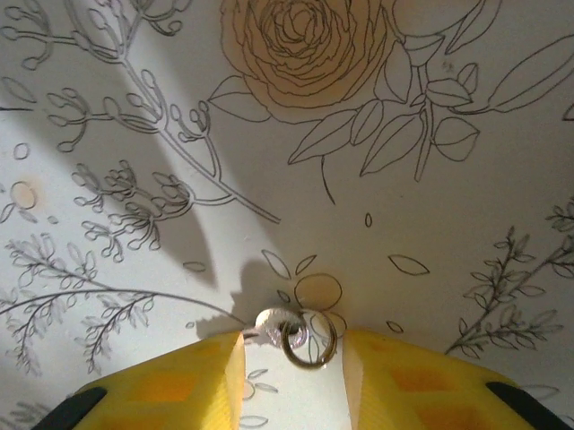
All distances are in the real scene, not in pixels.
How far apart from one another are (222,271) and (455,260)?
60 mm

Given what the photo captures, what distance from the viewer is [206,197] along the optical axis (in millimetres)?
93

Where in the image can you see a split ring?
[310, 341]

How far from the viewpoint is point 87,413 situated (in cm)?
5.7

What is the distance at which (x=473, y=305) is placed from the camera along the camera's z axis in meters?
0.08

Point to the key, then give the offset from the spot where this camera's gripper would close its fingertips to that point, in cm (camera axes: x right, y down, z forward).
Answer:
(280, 324), offset (-0.4, -0.5, 0.4)

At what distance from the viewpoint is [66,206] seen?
104mm

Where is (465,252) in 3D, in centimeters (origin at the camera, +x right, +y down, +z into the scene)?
(4.1, 0.9, 8.2)

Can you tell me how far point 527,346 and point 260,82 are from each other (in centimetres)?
9.0

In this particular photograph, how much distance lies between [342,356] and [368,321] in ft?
0.04

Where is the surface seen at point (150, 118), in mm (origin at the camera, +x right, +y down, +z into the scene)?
(-36, -25, 90)

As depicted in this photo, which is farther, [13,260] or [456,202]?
[13,260]

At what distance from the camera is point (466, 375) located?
0.07m

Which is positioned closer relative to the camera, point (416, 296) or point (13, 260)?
point (416, 296)

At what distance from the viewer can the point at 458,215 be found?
8.0 cm

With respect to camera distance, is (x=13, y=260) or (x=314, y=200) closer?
(x=314, y=200)

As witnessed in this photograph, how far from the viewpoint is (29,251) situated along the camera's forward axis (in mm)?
112

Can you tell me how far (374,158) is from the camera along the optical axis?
81 mm
